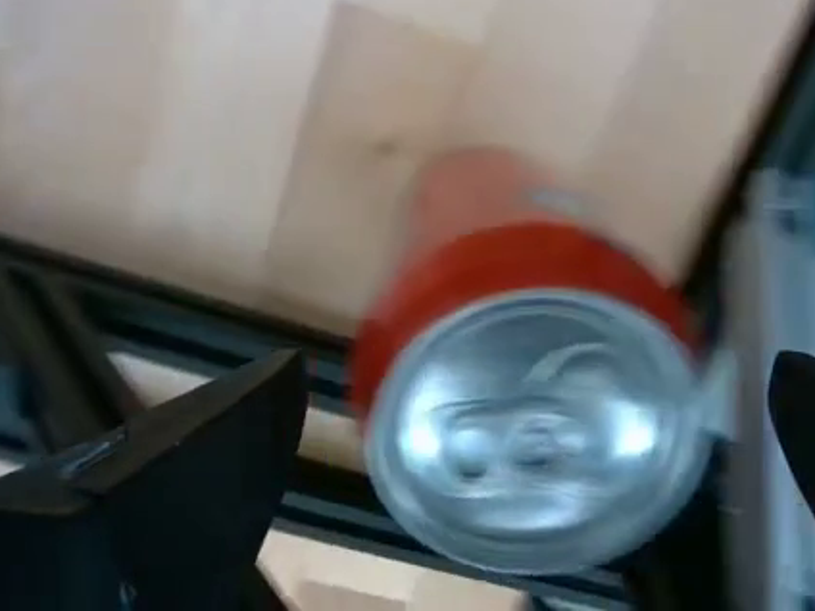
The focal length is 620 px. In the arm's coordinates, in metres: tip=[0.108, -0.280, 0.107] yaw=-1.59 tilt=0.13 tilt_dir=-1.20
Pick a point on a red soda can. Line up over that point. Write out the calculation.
Red soda can: pixel (533, 427)
Spot straight below the gripper: (515, 374)
Gap right in the picture ≈ 0.004 m
Gap up in the picture ≈ -0.011 m
Picture right, in the arm's axes = (cos(yaw), sin(yaw)) = (cos(-1.59), sin(-1.59)) = (-0.019, -1.000)
Picture up, in the arm's axes = (-sin(yaw), cos(yaw)) = (1.000, -0.019)
Move = gap right × picture right + gap up × picture up = 0.004 × (-0.019, -1.000) + (-0.011) × (1.000, -0.019) = (-0.011, -0.004) m
Target = tip + move = (0.108, -0.280) + (-0.011, -0.004) = (0.097, -0.284) m
Length of the move = √((-0.011)² + (-0.004)²) = 0.012 m
Lined up to begin with (within 0.02 m)? 0.012 < 0.02, so yes
